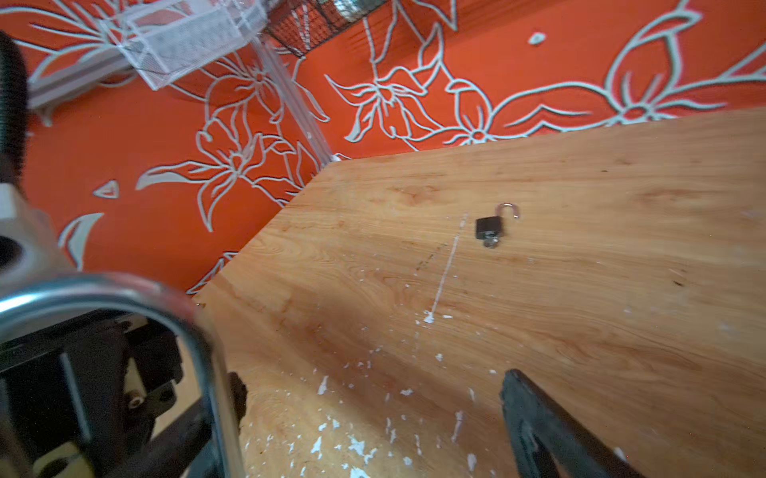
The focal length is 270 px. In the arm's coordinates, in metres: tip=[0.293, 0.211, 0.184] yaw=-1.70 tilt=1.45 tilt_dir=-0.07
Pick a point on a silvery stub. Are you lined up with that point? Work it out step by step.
Silvery stub: pixel (491, 242)
Going straight down, the gripper lands: below the image
Offset right in the image ≈ 0.088 m
Offset up in the image ≈ 0.216 m
Image right, in the arm's axes = (cos(yaw), sin(yaw)) = (cos(-1.70), sin(-1.70)) = (-0.129, -0.992)
Image up, in the arm's axes = (-sin(yaw), cos(yaw)) = (0.992, -0.129)
Move = offset right · image right + offset up · image up = 0.088 · (-0.129, -0.992) + 0.216 · (0.992, -0.129) = (0.203, -0.115) m
Goal = tip + move = (0.293, 0.211) + (0.203, -0.115) = (0.496, 0.096) m
Length of the move = √(0.203² + (-0.115)²) = 0.233 m
Lined up (within 0.02 m)? 0.233 ≥ 0.02, so no
